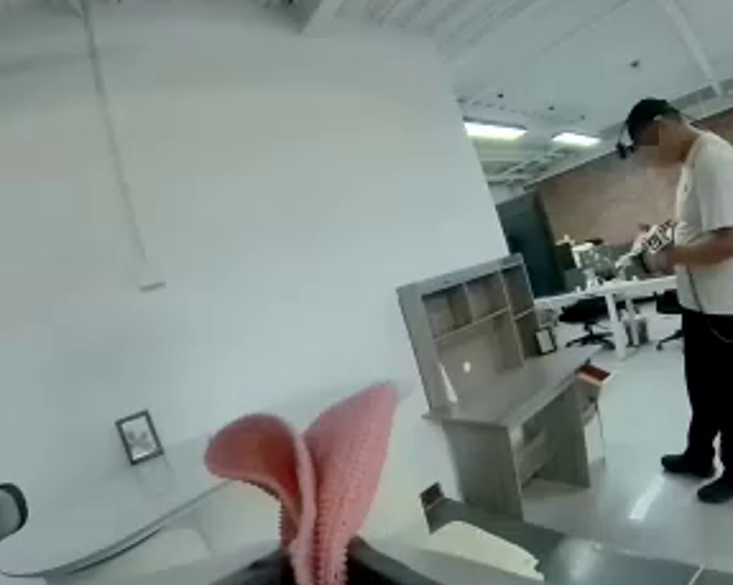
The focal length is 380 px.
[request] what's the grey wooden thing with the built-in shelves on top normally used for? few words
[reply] working or studying at
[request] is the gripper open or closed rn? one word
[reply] Closed
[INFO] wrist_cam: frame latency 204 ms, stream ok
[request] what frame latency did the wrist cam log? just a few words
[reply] 204 ms
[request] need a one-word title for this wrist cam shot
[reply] Office
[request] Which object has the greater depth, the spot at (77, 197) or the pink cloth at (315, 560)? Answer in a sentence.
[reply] The spot at (77, 197) is deeper.
